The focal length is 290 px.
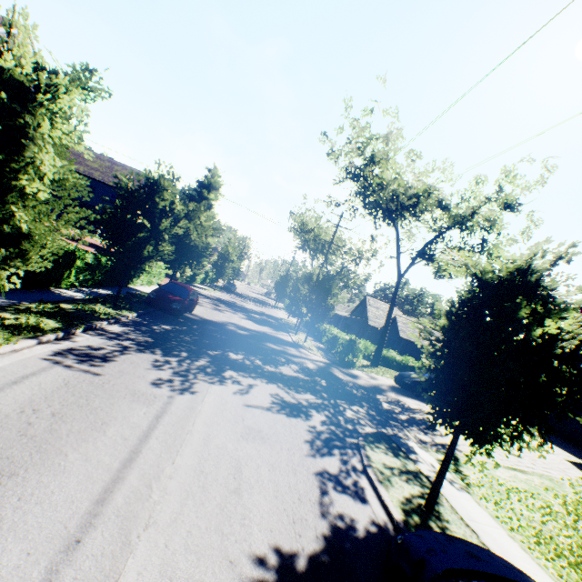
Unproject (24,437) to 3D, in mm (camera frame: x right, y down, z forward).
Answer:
(-4034, 2220, 4398)

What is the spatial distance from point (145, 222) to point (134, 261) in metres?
1.80

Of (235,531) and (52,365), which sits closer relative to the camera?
(235,531)

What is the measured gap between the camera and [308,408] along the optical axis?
1001cm

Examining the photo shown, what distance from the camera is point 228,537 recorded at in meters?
4.05

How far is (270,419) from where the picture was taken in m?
8.10

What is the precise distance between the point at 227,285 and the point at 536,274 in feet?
142

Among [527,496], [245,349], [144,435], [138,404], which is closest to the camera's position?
[144,435]

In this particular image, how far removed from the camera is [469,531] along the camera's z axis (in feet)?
20.6

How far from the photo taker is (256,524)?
446 centimetres

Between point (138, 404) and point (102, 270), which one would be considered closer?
point (138, 404)

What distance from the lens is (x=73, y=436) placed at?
4.80 m

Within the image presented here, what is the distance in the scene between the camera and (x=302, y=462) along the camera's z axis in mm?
6641

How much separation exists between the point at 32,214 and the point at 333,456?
8721 mm

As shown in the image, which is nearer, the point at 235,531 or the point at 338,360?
the point at 235,531

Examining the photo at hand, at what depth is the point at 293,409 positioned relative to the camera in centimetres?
941

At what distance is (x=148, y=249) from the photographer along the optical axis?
12.7m

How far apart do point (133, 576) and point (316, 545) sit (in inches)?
104

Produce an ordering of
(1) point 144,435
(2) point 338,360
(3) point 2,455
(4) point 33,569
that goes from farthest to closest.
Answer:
(2) point 338,360 → (1) point 144,435 → (3) point 2,455 → (4) point 33,569

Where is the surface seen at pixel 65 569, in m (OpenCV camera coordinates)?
(-2.32, 2.86, 2.99)

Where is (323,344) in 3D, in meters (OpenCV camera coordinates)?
(3.19, 5.26, 28.78)

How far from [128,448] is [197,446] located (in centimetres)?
126

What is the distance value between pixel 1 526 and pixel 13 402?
260 cm
